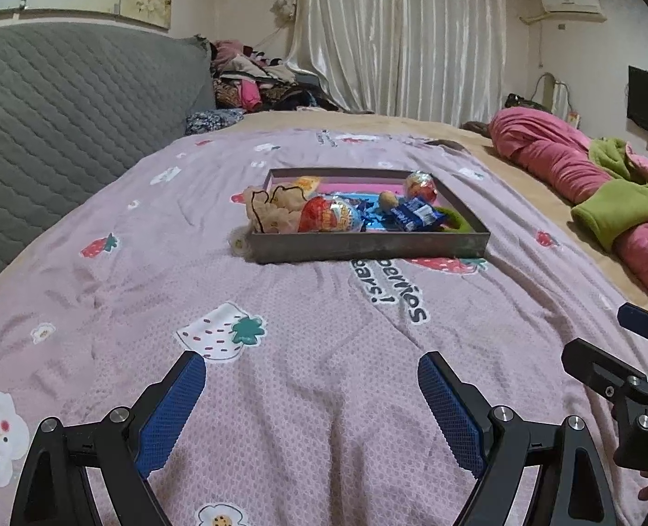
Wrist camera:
Question: distance from camera to the spot at pixel (508, 359)?
Options: 12.7 cm | 19.4 cm
Answer: 19.4 cm

Question: distance from camera to the spot at pixel (402, 87)?
Options: 228.1 cm | 134.2 cm
Answer: 228.1 cm

Question: distance from camera to the spot at pixel (502, 340)?
Options: 45.8 cm | 21.4 cm | 4.6 cm | 10.0 cm
Answer: 21.4 cm

Question: distance from camera to the spot at pixel (387, 46)?
Options: 779.0 cm | 400.9 cm | 206.4 cm | 1513.5 cm
Answer: 206.4 cm

Question: distance from camera to the spot at pixel (158, 189)?
Options: 89.7 cm | 48.0 cm | 25.7 cm | 13.7 cm
Answer: 48.0 cm

Question: distance from camera to the spot at pixel (256, 381)?
Options: 18.4 cm | 32.3 cm
Answer: 18.4 cm

Question: please estimate depth for the spot at pixel (314, 336)
Options: 22.6 cm | 46.4 cm
Answer: 22.6 cm

